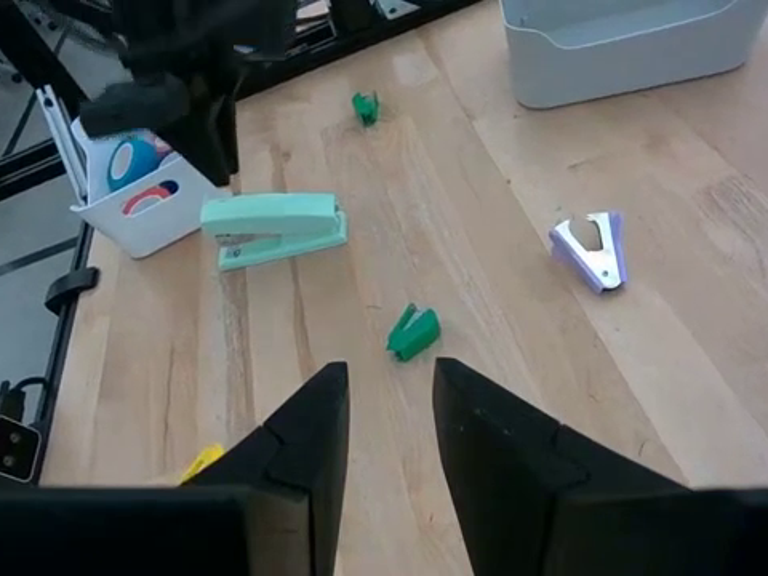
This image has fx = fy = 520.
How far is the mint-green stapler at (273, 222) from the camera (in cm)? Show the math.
True size ≈ 5.8 cm
Opposite edges: (267, 193), (282, 258)
Apparent size = √((282 - 267)² + (258 - 193)²) = 67 px
Distance = focal length · true size / apparent size = 520 · 5.8 / 67 = 45.0 cm
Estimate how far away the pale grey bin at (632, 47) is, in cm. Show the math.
True size ≈ 18.0 cm
Opposite edges: (509, 54), (749, 54)
Apparent size = 749 - 509 = 240 px
Distance = focal length · true size / apparent size = 520 · 18.0 / 240 = 39.0 cm
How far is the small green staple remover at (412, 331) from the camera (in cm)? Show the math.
True size ≈ 4.0 cm
Opposite edges: (391, 352), (433, 311)
Apparent size = √((433 - 391)² + (352 - 311)²) = 59 px
Distance = focal length · true size / apparent size = 520 · 4.0 / 59 = 35.3 cm
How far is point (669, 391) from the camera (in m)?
0.289
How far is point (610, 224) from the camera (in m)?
0.342
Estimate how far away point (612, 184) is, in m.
0.387
